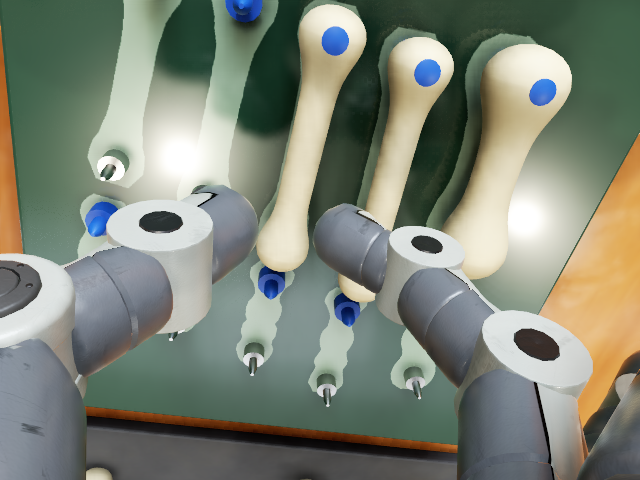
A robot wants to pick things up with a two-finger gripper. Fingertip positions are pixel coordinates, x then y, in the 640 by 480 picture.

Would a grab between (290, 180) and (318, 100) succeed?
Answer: No

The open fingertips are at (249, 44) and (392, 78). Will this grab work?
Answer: Yes

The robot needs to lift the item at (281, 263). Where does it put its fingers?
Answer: [[258, 129], [349, 148]]

